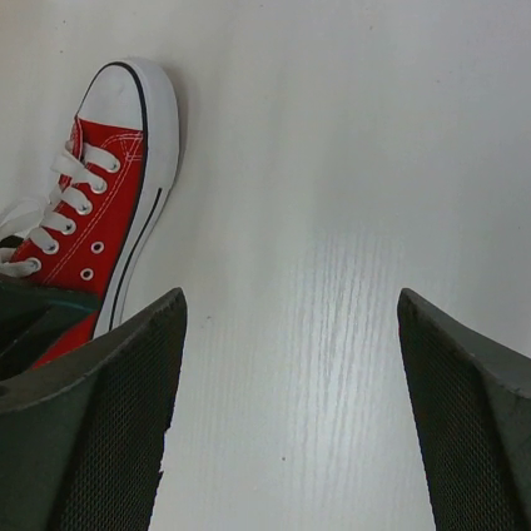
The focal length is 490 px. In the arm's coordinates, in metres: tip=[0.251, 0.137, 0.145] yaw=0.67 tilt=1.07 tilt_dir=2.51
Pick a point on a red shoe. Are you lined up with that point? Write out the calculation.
Red shoe: pixel (115, 164)
Going straight down, the gripper lands at: (399, 300)
Gap right in the picture ≈ -0.172 m
Gap up in the picture ≈ 0.088 m
Picture right, in the arm's axes = (cos(yaw), sin(yaw)) = (cos(0.67), sin(0.67)) = (0.784, 0.621)
Picture up, in the arm's axes = (-sin(yaw), cos(yaw)) = (-0.621, 0.784)
Move = gap right × picture right + gap up × picture up = -0.172 × (0.784, 0.621) + 0.088 × (-0.621, 0.784) = (-0.189, -0.038) m
Target = tip + move = (0.251, 0.137) + (-0.189, -0.038) = (0.062, 0.099) m
Distance to move = √((-0.189)² + (-0.038)²) = 0.193 m
Lined up (within 0.02 m)? 0.193 ≥ 0.02, so no
